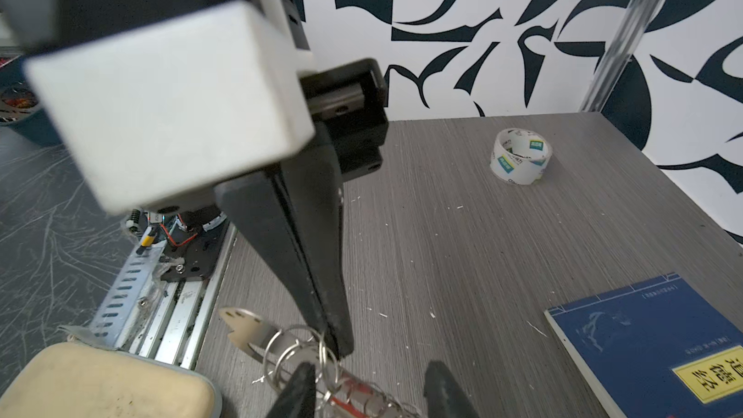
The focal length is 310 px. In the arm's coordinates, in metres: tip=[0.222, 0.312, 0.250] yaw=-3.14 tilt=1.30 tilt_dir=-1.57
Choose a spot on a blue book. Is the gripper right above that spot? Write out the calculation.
Blue book: pixel (675, 371)
Where the gripper would land: below the image
Gap right in the image: about 0.305 m
Gap up in the image: about 0.080 m
Image right, in the arm's axes = (cos(yaw), sin(yaw)) = (cos(-3.14), sin(-3.14)) = (-1.000, -0.002)
Image up, in the arm's axes = (-sin(yaw), cos(yaw)) = (0.002, -1.000)
Move = gap right * image right + gap up * image up = 0.305 * (-1.000, -0.002) + 0.080 * (0.002, -1.000) = (-0.305, -0.081) m
Goal = tip + move = (0.222, 0.312) + (-0.305, -0.081) = (-0.083, 0.231) m
Distance to move = sqrt((-0.305)^2 + (-0.081)^2) = 0.316 m
Lined up (within 0.02 m)? 0.316 >= 0.02, so no
